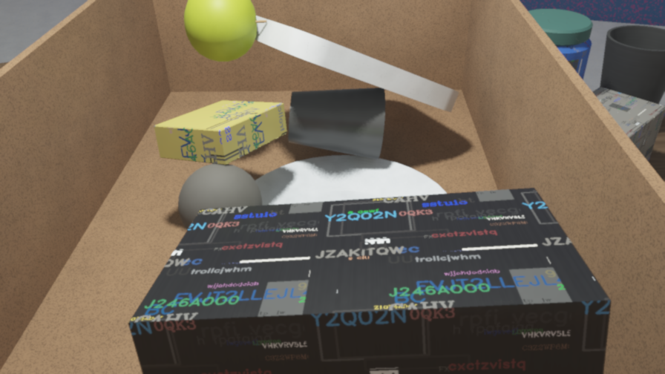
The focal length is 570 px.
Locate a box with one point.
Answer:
(376,291)

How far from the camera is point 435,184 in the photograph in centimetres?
53.9

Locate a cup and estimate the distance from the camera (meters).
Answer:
[635, 62], 0.587 meters

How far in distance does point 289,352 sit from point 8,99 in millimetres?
317

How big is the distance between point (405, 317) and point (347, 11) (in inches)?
22.13

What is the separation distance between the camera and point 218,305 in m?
0.210

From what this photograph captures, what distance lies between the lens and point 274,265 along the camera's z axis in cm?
23.3

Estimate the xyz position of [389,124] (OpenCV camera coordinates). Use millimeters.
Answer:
(67, -74, 676)

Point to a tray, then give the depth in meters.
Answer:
(354, 64), 0.499 meters

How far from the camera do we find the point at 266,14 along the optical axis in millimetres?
701

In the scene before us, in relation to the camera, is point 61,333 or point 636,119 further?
point 636,119

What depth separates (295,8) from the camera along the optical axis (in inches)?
27.41

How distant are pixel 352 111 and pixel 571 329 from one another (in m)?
0.372

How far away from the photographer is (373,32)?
710 millimetres

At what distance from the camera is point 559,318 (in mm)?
194

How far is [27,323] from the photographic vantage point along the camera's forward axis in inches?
16.85

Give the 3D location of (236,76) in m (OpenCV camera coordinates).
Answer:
(-0.126, -0.145, 0.749)

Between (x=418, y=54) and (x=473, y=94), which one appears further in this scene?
(x=418, y=54)

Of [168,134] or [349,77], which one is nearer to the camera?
[168,134]

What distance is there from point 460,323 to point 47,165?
382mm
